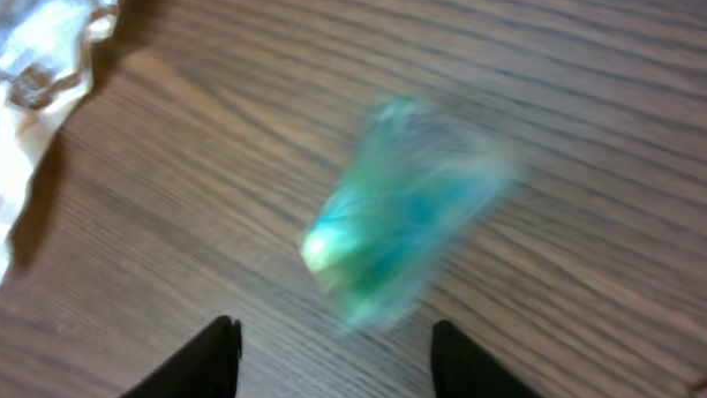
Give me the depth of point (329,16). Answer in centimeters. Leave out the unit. 16.2
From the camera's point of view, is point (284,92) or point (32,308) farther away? point (32,308)
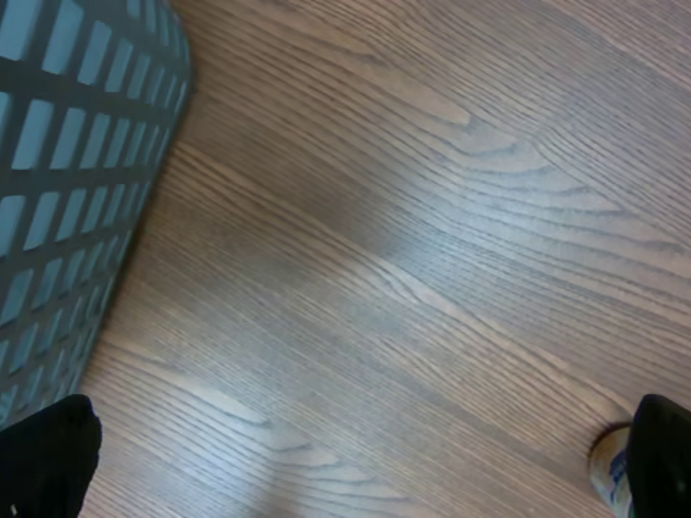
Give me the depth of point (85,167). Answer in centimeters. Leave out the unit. 21.5
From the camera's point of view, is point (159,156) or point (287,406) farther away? point (287,406)
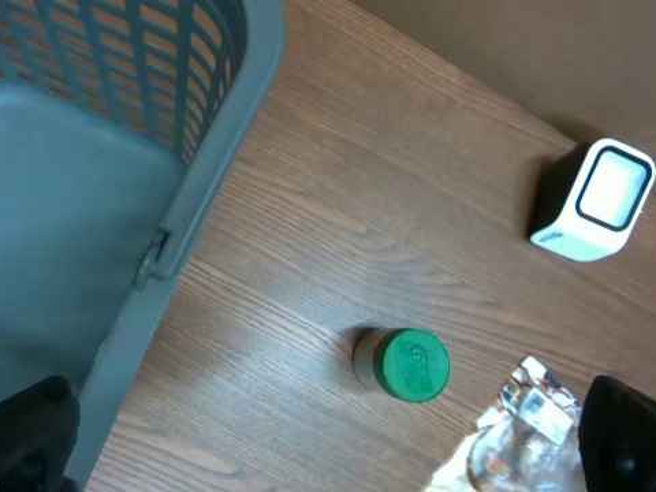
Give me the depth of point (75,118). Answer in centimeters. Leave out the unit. 43.8
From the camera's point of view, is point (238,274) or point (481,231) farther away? point (481,231)
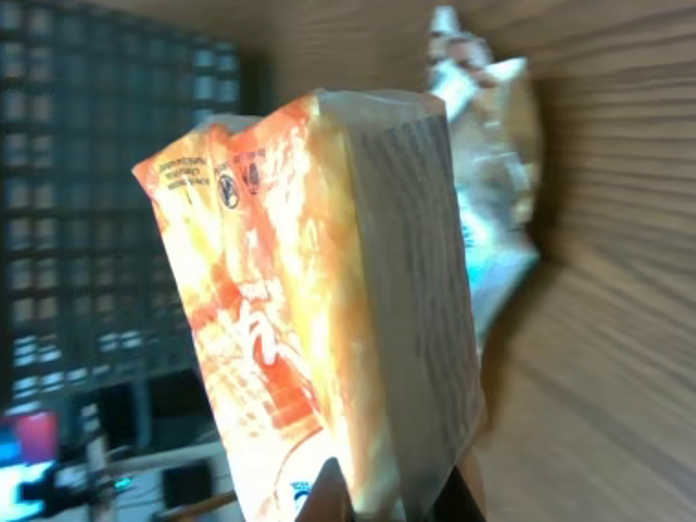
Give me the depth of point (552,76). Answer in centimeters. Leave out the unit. 29.0
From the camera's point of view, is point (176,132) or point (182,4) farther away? point (182,4)
